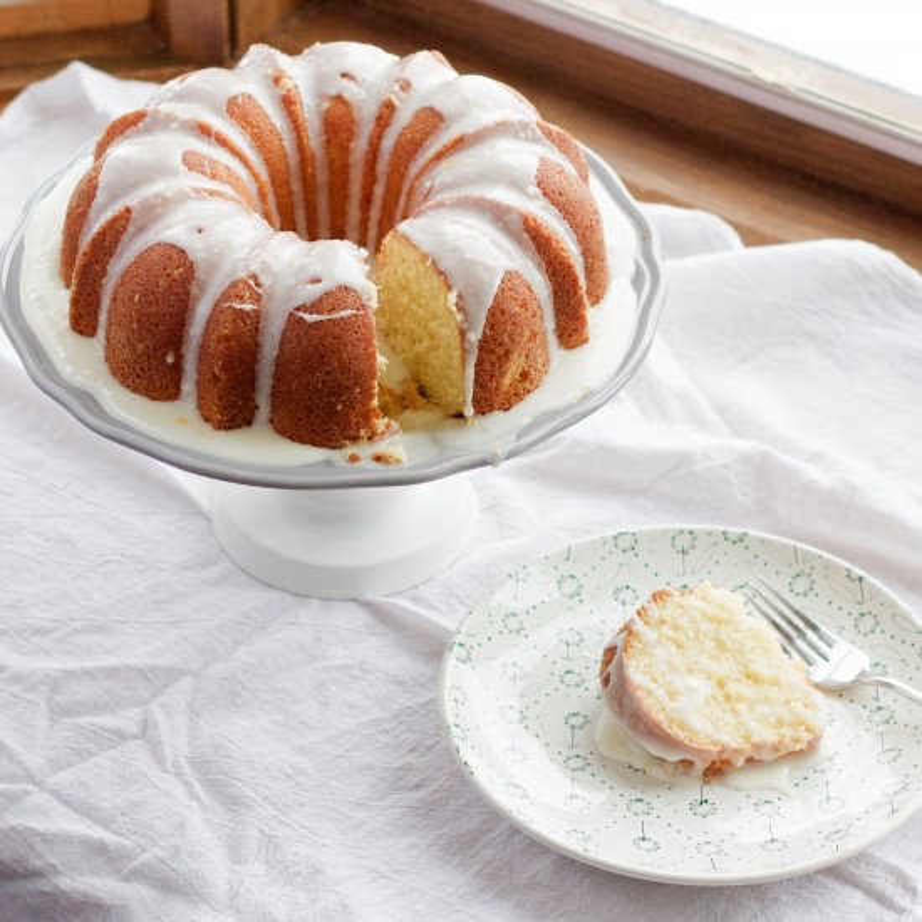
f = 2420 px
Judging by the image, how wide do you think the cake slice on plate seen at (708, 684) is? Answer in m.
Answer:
0.090 meters
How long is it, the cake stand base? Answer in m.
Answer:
0.112 meters
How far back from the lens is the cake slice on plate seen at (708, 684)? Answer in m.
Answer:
0.954 meters
